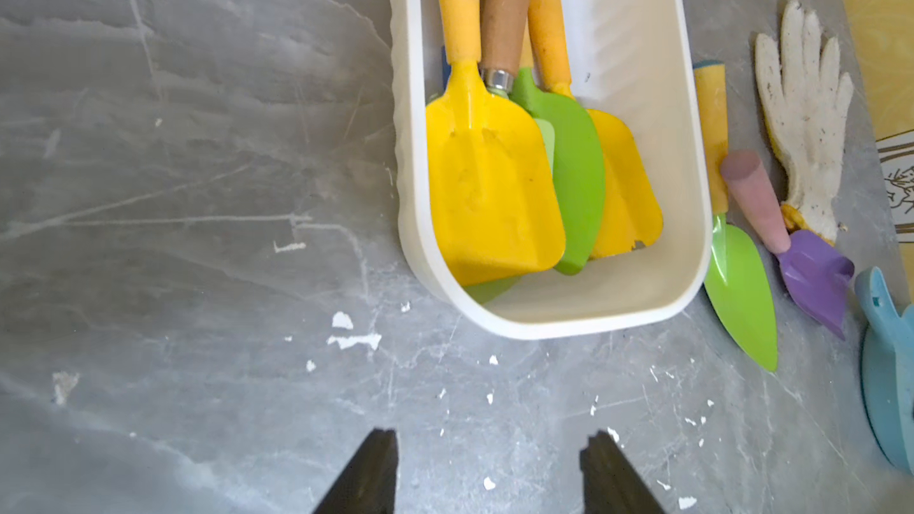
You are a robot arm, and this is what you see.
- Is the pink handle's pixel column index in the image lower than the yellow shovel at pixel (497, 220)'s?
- No
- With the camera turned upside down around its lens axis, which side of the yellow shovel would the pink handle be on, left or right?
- Left
